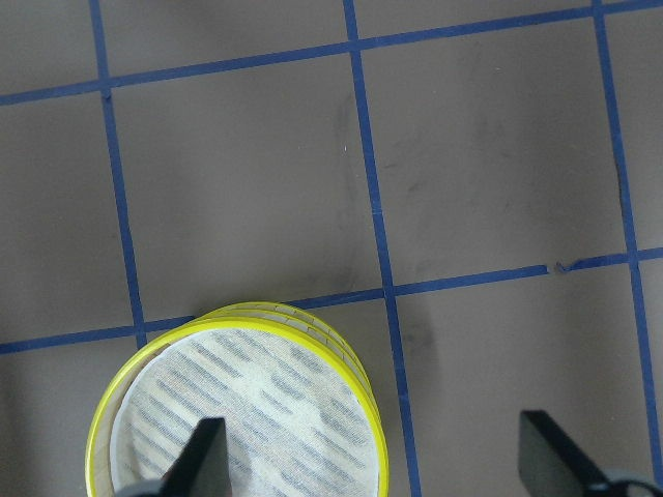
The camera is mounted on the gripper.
(1) Looking at this photo, what's the depth of the surface at (169, 242) in centimeters? Return JSON.
Solution: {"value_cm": 46.5}
(2) Estimate the distance between the camera and the surface at (13, 51). [centimeters] Return JSON.
Solution: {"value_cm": 46.1}
(3) Please estimate how far the surface at (397, 81) lies from the surface at (13, 51). [centimeters] Return JSON.
Solution: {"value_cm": 37.3}
(4) Where along the depth axis is the surface at (117, 328), counting from the camera in centimeters? Return JSON.
Solution: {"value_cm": 46.6}
(5) how far is the surface at (117, 328) from the surface at (169, 242) in real life
[centimeters] Return JSON.
Solution: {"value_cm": 9.8}
(6) What's the range from the camera to the surface at (624, 142) in centimeters? Return JSON.
Solution: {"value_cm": 45.7}
(7) What's the straight distance from the surface at (624, 142) over to the surface at (548, 135) in centimeters? Return JSON.
Solution: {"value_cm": 7.3}
